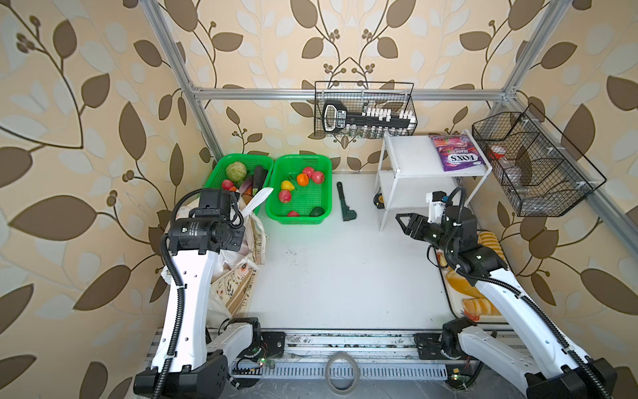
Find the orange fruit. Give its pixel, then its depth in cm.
(303, 180), 113.6 cm
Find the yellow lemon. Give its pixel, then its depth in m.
(286, 185), 1.110 m
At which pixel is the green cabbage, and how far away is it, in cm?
(236, 171), 111.9 cm
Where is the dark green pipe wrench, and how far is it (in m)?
(348, 214), 1.053 m
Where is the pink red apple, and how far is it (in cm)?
(318, 177), 113.0 cm
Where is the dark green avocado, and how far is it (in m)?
(316, 212), 0.991 m
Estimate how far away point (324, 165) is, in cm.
115.0
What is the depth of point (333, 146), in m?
1.141
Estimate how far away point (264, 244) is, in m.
0.814
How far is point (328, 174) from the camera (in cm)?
109.6
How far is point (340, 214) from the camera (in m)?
1.067
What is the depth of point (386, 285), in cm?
84.3
